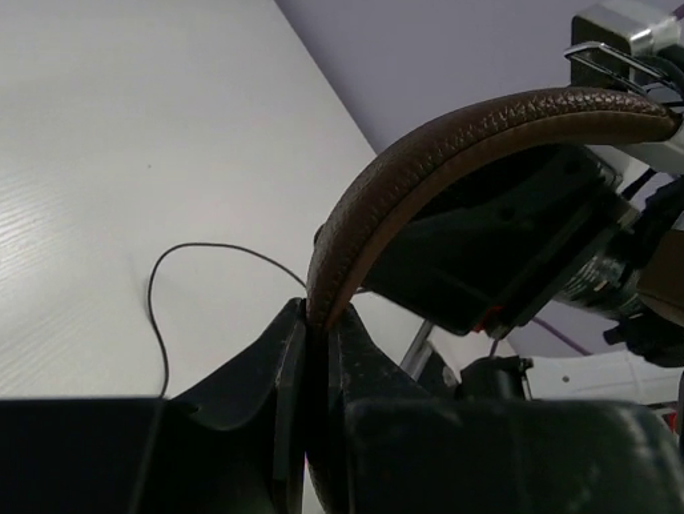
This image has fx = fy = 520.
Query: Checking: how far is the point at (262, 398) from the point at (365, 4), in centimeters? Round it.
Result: ~77cm
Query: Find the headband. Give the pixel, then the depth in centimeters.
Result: (443, 165), 11cm
